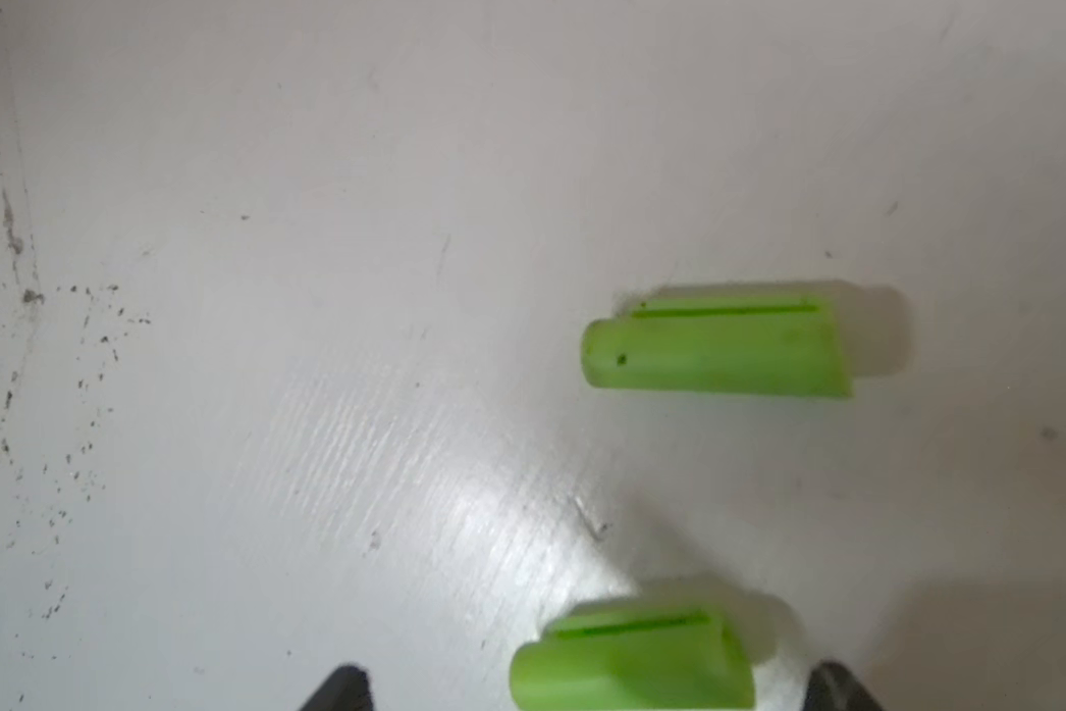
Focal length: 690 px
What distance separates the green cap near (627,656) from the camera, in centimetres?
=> Approx. 11 cm.
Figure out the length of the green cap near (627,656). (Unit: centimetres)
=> Approx. 4 cm.
